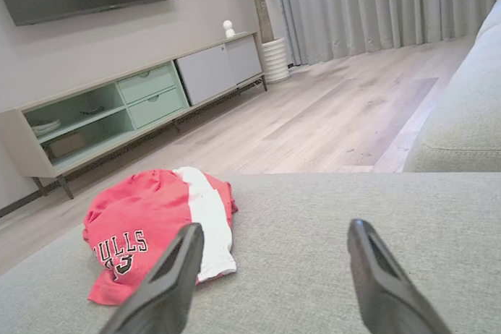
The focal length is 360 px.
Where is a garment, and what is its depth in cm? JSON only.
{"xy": [163, 199], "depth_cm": 42.0}
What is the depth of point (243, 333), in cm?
24.2
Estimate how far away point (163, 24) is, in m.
2.630
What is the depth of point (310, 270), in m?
0.278
